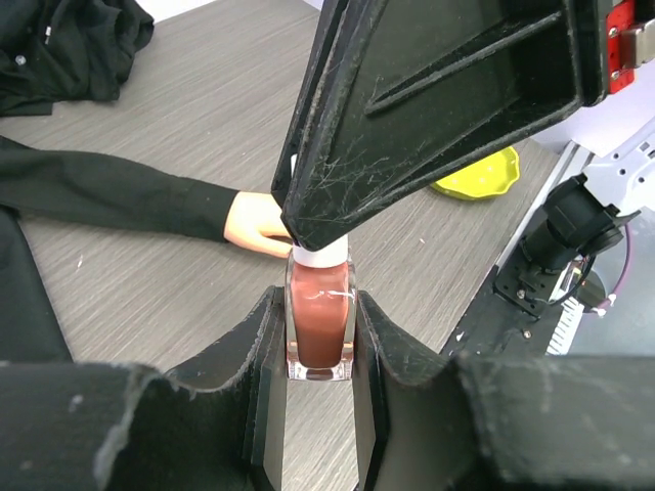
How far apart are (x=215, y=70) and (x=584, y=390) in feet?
2.393

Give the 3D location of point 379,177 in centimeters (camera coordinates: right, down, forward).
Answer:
(1.3, -1.8, 10.4)

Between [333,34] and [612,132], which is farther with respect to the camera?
[612,132]

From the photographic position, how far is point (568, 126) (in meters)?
0.730

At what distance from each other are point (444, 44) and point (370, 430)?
8.8 centimetres

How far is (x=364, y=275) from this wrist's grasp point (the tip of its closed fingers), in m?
0.354

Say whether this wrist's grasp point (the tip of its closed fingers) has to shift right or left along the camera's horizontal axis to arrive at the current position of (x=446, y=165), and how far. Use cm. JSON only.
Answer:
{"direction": "right", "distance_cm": 3.4}

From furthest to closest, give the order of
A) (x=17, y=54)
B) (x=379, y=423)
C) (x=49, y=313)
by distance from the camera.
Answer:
(x=17, y=54) → (x=49, y=313) → (x=379, y=423)

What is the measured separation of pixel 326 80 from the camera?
0.302 ft

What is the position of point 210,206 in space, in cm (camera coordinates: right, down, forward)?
(-13.4, -4.7, 45.6)

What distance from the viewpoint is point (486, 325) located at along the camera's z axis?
491 millimetres

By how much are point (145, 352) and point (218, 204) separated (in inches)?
6.91

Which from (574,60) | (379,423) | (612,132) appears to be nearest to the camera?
(379,423)

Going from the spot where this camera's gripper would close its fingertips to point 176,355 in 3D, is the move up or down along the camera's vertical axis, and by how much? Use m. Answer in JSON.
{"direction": "down", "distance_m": 0.092}

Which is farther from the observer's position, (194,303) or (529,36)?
(194,303)

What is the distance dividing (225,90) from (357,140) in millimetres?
611

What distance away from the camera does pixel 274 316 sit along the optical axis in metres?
0.115

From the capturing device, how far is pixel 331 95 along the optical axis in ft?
0.300

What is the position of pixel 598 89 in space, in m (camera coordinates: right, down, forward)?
(0.064, -0.038, 0.094)

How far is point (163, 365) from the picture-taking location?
1.308 ft

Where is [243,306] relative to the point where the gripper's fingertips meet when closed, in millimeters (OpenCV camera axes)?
(-92, 47, 299)

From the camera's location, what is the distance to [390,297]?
0.490 meters

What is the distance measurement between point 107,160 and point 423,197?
1.357ft

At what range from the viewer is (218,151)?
565mm

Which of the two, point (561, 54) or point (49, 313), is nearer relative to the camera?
point (561, 54)

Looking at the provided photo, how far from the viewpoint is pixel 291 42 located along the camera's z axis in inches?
29.37

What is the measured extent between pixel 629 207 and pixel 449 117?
1.379 feet
